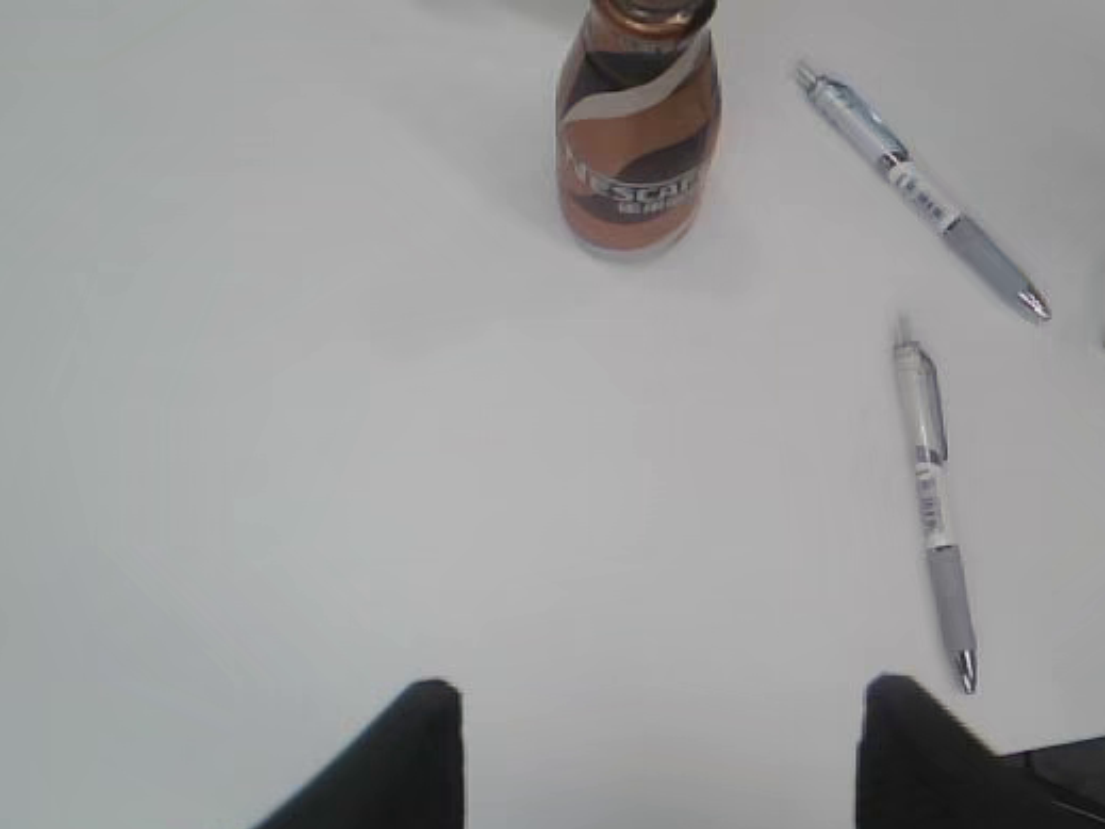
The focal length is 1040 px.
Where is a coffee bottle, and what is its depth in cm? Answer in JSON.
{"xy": [639, 75], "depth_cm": 31.6}
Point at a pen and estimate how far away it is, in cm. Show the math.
Pixel: (835, 96)
Edges: (800, 63), (1049, 320)
Span in pixels = sqrt((1049 - 800)**2 + (320 - 63)**2) = 358 px
Real span ~ 15.1 cm
Depth = focal length * real span / span in pixels = 1040 * 15.1 / 358 = 43.9 cm
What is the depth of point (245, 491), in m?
0.39
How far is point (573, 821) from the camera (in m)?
0.38
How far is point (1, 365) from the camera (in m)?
0.40
